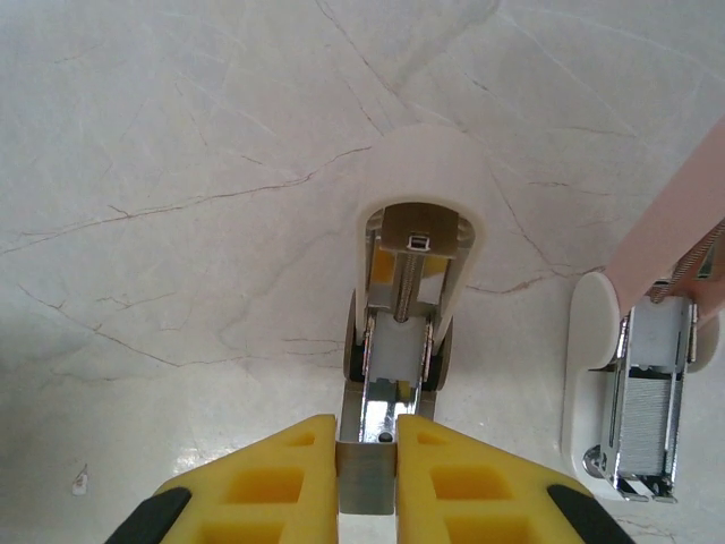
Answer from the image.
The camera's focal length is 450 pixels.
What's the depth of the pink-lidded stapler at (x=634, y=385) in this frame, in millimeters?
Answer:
114 mm.
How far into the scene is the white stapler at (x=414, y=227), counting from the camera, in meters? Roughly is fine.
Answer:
0.08 m.
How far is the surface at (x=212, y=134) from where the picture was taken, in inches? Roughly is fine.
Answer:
5 in.
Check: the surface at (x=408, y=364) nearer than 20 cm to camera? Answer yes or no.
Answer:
Yes.
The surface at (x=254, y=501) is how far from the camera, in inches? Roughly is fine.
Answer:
3 in.
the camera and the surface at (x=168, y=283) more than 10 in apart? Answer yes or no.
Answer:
No.
